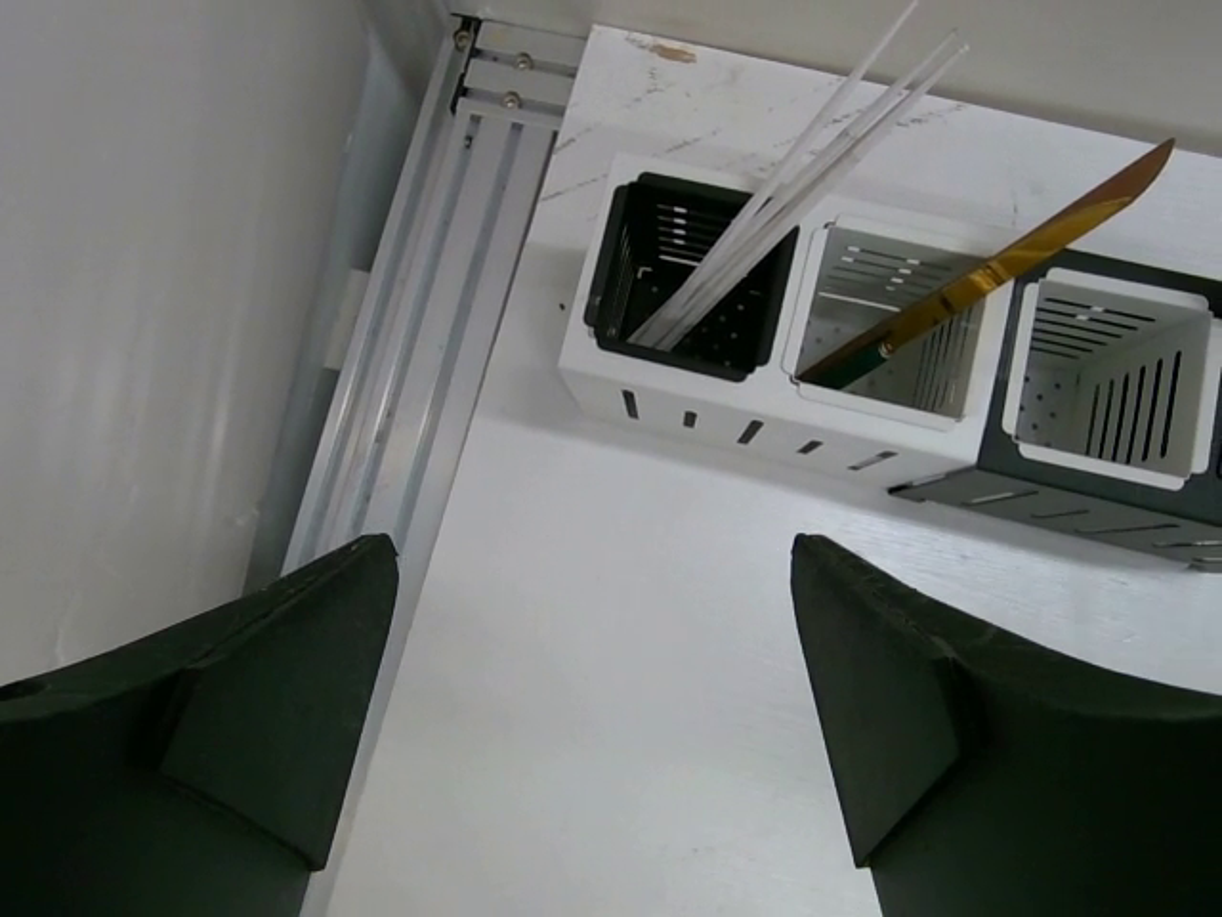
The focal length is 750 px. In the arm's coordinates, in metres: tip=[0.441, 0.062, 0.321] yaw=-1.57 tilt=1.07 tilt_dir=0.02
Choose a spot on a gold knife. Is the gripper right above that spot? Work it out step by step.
Gold knife: at (993, 266)
Where the gripper would land: (632, 584)
Gap right in the picture ≈ 0.158 m
Gap up in the picture ≈ 0.128 m
Picture right, in the arm's axes = (cos(yaw), sin(yaw)) = (cos(-1.57), sin(-1.57)) = (0.001, -1.000)
Picture up, in the arm's axes = (-sin(yaw), cos(yaw)) = (1.000, 0.001)
Move = gap right × picture right + gap up × picture up = 0.158 × (0.001, -1.000) + 0.128 × (1.000, 0.001) = (0.128, -0.158) m
Target = tip + move = (0.441, 0.062) + (0.128, -0.158) = (0.569, -0.096) m
Distance to move = √(0.128² + (-0.158)²) = 0.203 m
Lined up (within 0.02 m)? 0.203 ≥ 0.02, so no
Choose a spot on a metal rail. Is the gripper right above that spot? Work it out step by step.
Metal rail: at (411, 344)
Where the gripper would land: (632, 584)
Gap right in the picture ≈ -0.146 m
Gap up in the picture ≈ 0.159 m
Picture right, in the arm's axes = (cos(yaw), sin(yaw)) = (cos(-1.57), sin(-1.57)) = (0.001, -1.000)
Picture up, in the arm's axes = (-sin(yaw), cos(yaw)) = (1.000, 0.001)
Move = gap right × picture right + gap up × picture up = -0.146 × (0.001, -1.000) + 0.159 × (1.000, 0.001) = (0.159, 0.146) m
Target = tip + move = (0.441, 0.062) + (0.159, 0.146) = (0.600, 0.208) m
Distance to move = √(0.159² + 0.146²) = 0.216 m
Lined up (within 0.02 m)? 0.216 ≥ 0.02, so no
